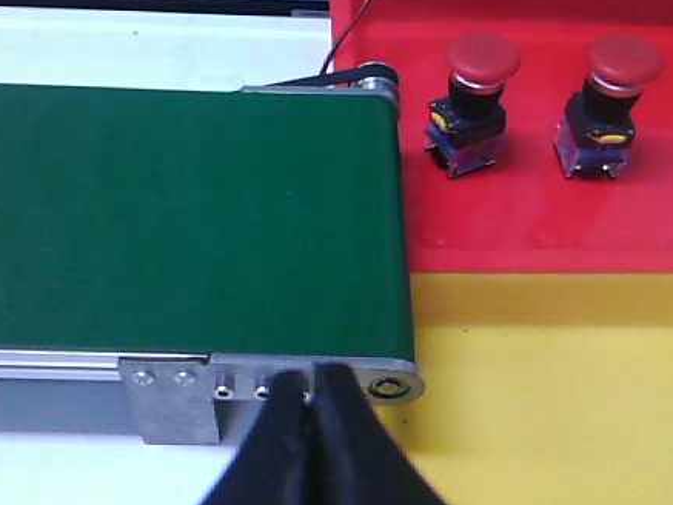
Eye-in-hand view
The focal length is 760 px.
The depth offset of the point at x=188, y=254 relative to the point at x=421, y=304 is -2.3 in.
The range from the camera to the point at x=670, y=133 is 18.3 in.
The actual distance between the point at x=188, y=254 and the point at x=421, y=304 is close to 4.7 in.
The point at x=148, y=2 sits 20.8 in from the camera.
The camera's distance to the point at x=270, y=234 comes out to 12.5 in.
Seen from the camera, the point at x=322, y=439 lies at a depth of 3.6 in.
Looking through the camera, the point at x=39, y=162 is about 13.2 in away.
